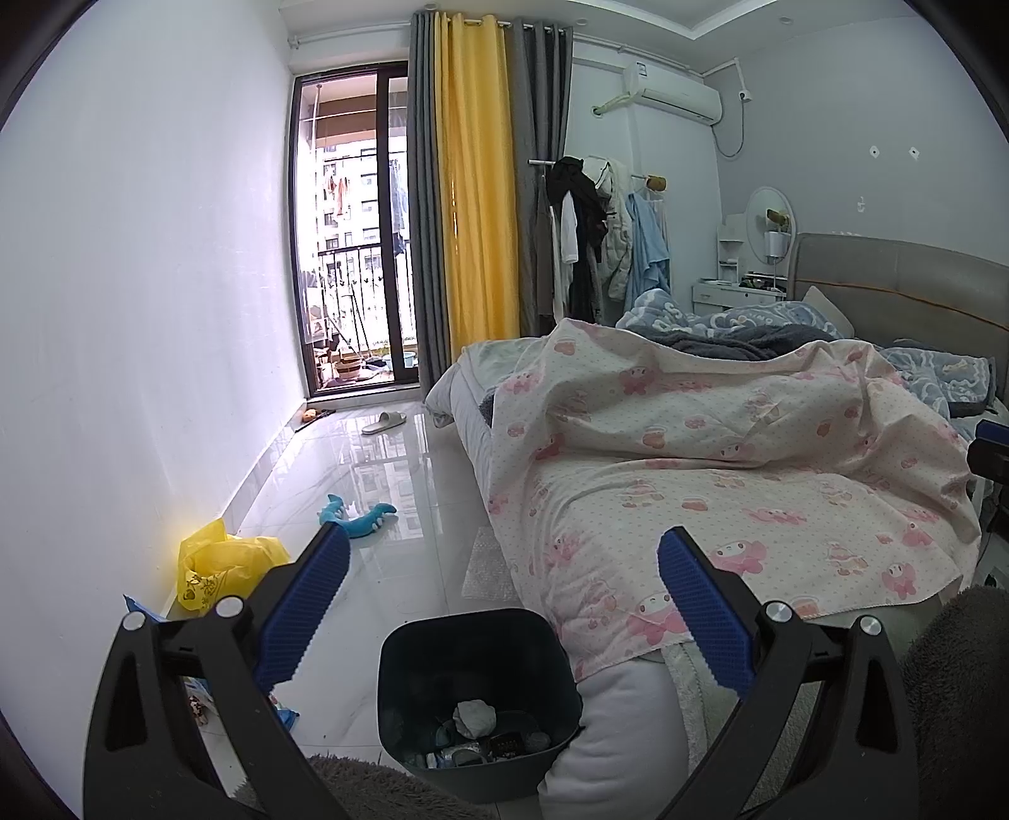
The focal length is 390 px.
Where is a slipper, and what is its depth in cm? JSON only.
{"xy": [386, 422], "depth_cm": 191.4}
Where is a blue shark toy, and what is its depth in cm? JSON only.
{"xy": [364, 528], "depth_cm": 107.4}
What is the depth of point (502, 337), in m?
2.17
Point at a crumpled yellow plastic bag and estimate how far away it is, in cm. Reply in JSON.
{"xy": [214, 568], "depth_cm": 68.2}
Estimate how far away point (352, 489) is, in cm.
133.2
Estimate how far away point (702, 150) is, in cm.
213.2
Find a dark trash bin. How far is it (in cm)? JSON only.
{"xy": [403, 668], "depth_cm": 43.3}
